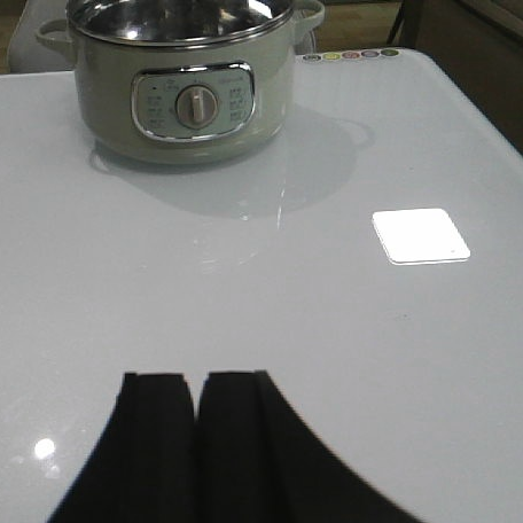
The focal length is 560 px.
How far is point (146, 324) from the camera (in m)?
0.448
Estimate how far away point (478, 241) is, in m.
0.510
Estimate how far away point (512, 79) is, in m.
1.232
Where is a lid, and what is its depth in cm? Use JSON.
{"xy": [126, 22], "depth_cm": 64.8}
